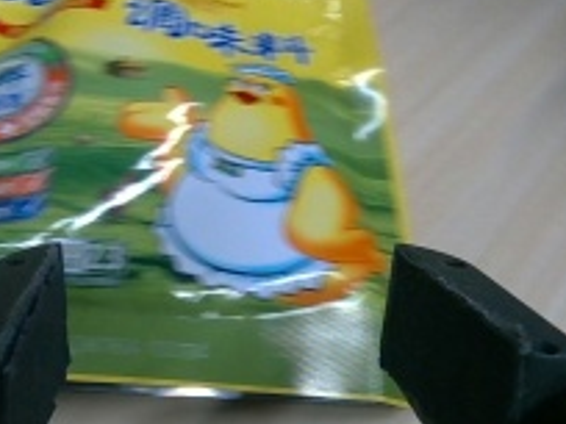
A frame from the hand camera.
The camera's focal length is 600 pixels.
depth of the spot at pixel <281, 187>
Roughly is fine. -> roughly 0.16 m
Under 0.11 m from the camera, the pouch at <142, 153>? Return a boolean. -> false
